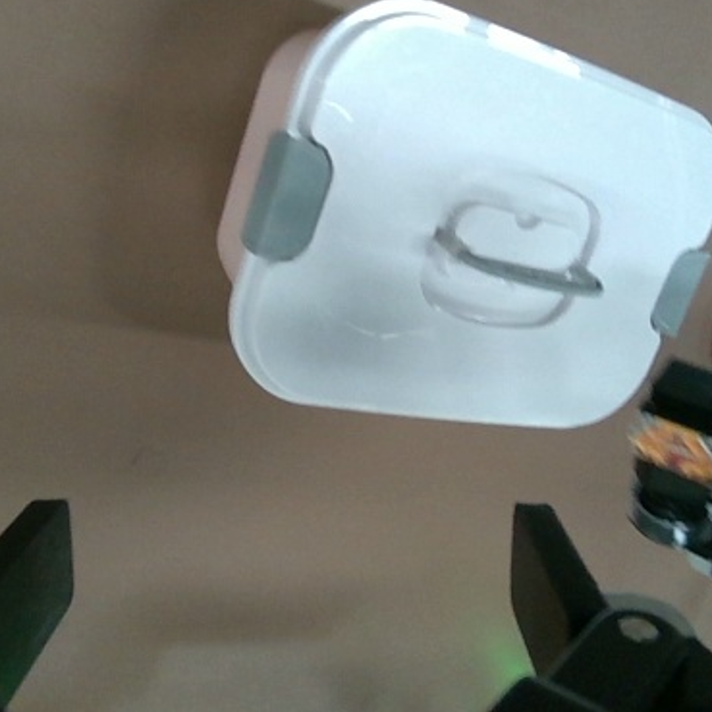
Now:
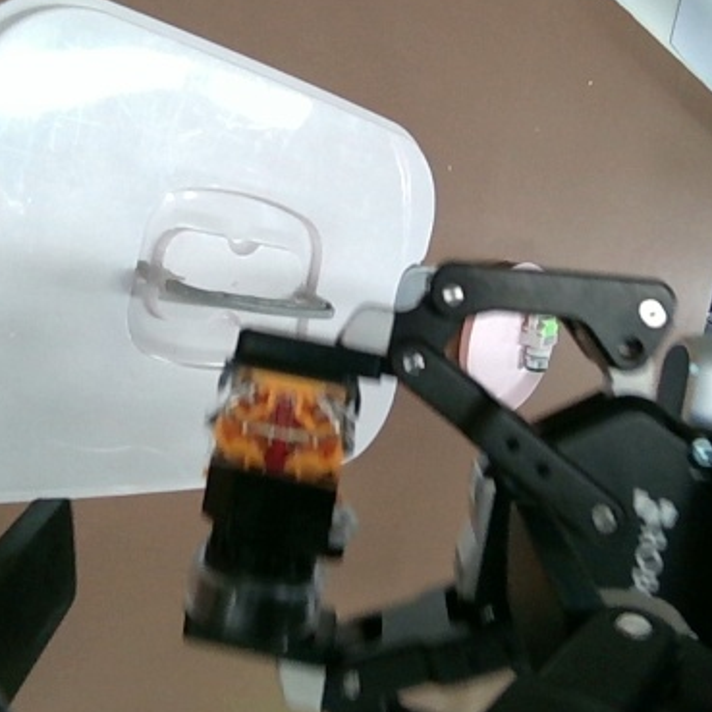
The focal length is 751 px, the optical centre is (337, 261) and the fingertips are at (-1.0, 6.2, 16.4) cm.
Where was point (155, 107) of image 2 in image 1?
[469, 99]
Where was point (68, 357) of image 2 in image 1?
[371, 302]
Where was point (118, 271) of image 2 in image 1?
[419, 235]
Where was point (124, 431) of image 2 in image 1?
[407, 365]
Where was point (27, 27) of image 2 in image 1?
[376, 33]
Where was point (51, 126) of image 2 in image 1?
[383, 114]
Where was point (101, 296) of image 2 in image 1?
[403, 254]
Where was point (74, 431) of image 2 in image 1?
[369, 360]
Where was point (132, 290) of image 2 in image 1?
[427, 251]
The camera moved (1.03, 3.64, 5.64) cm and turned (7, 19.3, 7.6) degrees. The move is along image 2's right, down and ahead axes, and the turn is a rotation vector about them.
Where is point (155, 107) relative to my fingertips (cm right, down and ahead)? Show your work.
Same point in image 1: (469, 99)
Lens distortion: small
Corrected for the turn = (469, 99) rotated by (-7, -19.3, -7.6) degrees = (198, 194)
Shift in y = 194 - 107 = 87 px
Pixels from centre = 194 - 261 = -67 px
Depth = (focal length * move down - pixels from centre * move ahead) / shift = (751 * 3.64 - (-67) * 5.64) / 87 = (2733.64 - (-377.88)) / 87 = 3111.52 / 87 = 35.8 cm
Right of the camera = (x - centre x) * depth / focal length = (155 - 337) * 35.8 / 751 = -8.7 cm
Down from the camera = (y - centre y) * depth / focal length = (107 - 261) * 35.8 / 751 = -7.3 cm
Offset = (right, down, depth) - fingertips = (-8.7, -7.3, 35.8) - (-1.0, 6.2, 16.4) = (-7.7, -13.5, 19.4) cm
If I closed now, would that point be between the fingertips? no
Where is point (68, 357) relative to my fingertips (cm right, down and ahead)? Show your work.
Same point in image 1: (371, 302)
Lens distortion: small
Corrected for the turn = (371, 302) rotated by (-7, -19.3, -7.6) degrees = (123, 412)
Shift in x = 123 - 68 = 55 px
Pixels from centre = 123 - 337 = -214 px
Depth = (focal length * move right - pixels from centre * move ahead) / shift = (751 * 1.03 - (-214) * 5.64) / 55 = (773.53 - (-1206.96)) / 55 = 1980.49 / 55 = 36.0 cm
Right of the camera = (x - centre x) * depth / focal length = (68 - 337) * 36.0 / 751 = -12.9 cm
Down from the camera = (y - centre y) * depth / focal length = (357 - 261) * 36.0 / 751 = 4.6 cm
Offset = (right, down, depth) - fingertips = (-12.9, 4.6, 36.0) - (-1.0, 6.2, 16.4) = (-11.9, -1.6, 19.6) cm
If I closed now, would that point be between the fingertips? no
